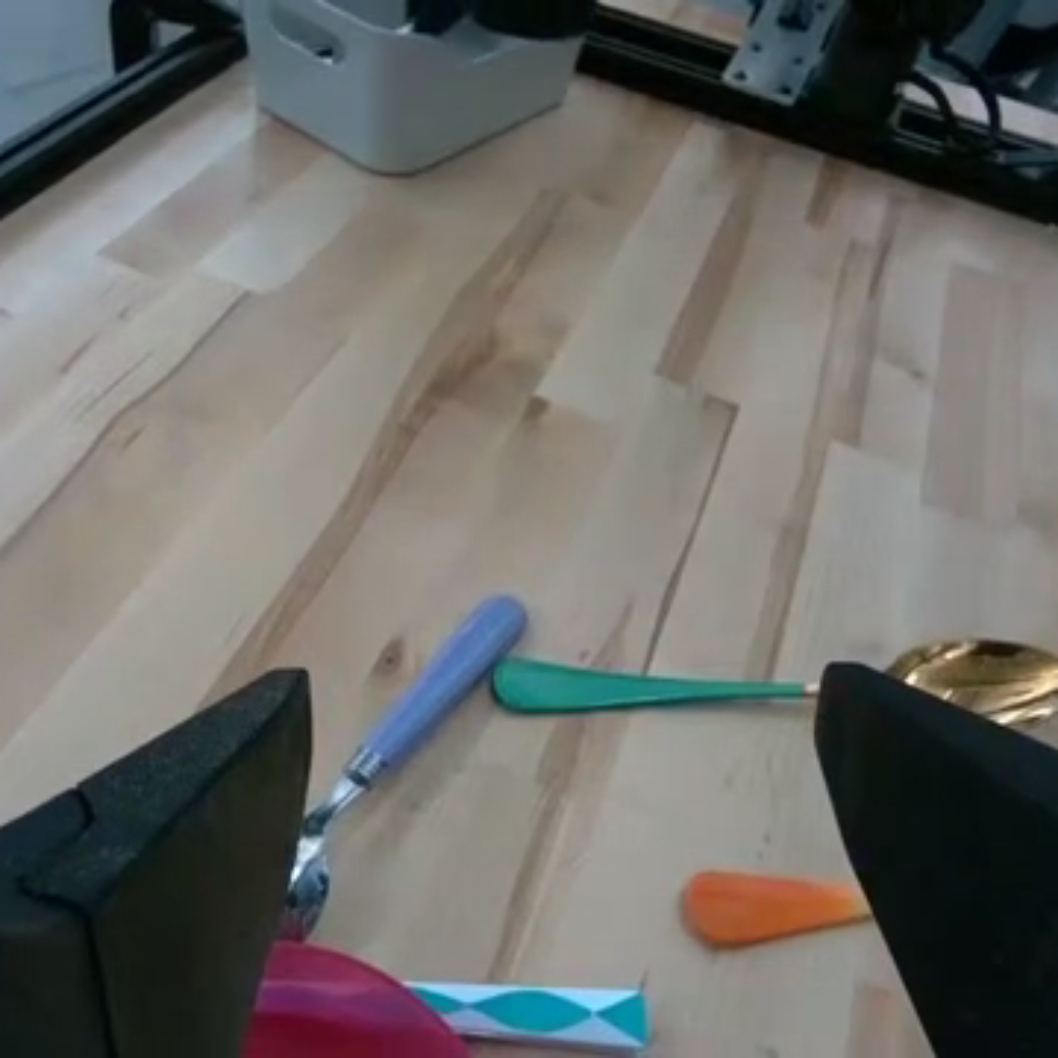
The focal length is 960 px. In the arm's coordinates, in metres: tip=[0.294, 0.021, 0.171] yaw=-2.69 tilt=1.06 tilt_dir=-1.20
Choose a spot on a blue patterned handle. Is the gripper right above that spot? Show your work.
Blue patterned handle: at (489, 630)
Where the gripper would land: (439, 1029)
Offset right in the image ≈ 0.017 m
Offset up in the image ≈ 0.136 m
Image right, in the arm's axes = (cos(yaw), sin(yaw)) = (cos(-2.69), sin(-2.69)) = (-0.900, -0.436)
Image up, in the arm's axes = (-sin(yaw), cos(yaw)) = (0.436, -0.900)
Move = offset right * image right + offset up * image up = 0.017 * (-0.900, -0.436) + 0.136 * (0.436, -0.900) = (0.044, -0.130) m
New position = tip + move = (0.294, 0.021) + (0.044, -0.130) = (0.338, -0.109) m
Distance to move = sqrt(0.044^2 + (-0.130)^2) = 0.137 m
Lined up (within 0.02 m)? 0.137 >= 0.02, so no
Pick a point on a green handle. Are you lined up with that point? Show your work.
Green handle: at (536, 686)
Where the gripper would land: (439, 1029)
Offset right in the image ≈ 0.033 m
Offset up in the image ≈ 0.117 m
Image right, in the arm's axes = (cos(yaw), sin(yaw)) = (cos(-2.69), sin(-2.69)) = (-0.900, -0.436)
Image up, in the arm's axes = (-sin(yaw), cos(yaw)) = (0.436, -0.900)
Move = offset right * image right + offset up * image up = 0.033 * (-0.900, -0.436) + 0.117 * (0.436, -0.900) = (0.021, -0.120) m
New position = tip + move = (0.294, 0.021) + (0.021, -0.120) = (0.315, -0.099) m
Distance to move = sqrt(0.021^2 + (-0.120)^2) = 0.122 m
Lined up (within 0.02 m)? 0.122 >= 0.02, so no
